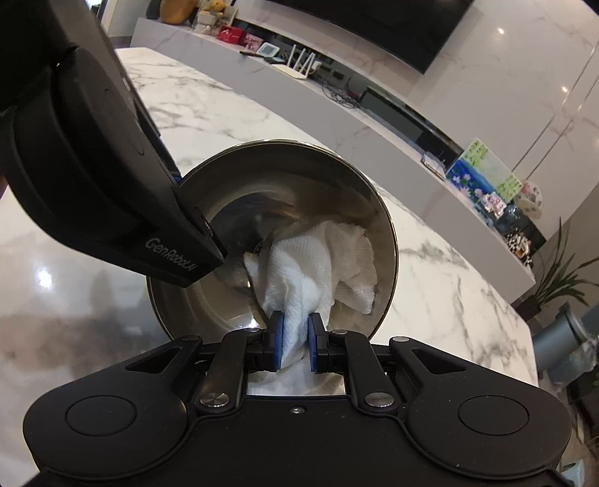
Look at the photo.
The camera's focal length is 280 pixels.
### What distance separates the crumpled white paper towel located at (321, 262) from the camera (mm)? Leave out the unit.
143

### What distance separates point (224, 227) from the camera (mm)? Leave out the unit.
141

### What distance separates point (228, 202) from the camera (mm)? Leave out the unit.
132

